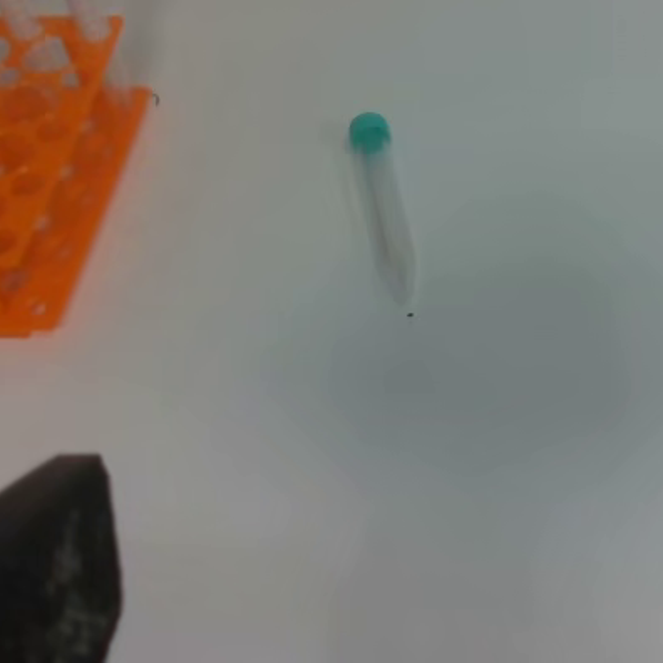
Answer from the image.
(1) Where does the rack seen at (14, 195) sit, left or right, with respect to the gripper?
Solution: left
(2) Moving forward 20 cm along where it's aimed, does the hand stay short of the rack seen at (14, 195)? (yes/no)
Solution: yes
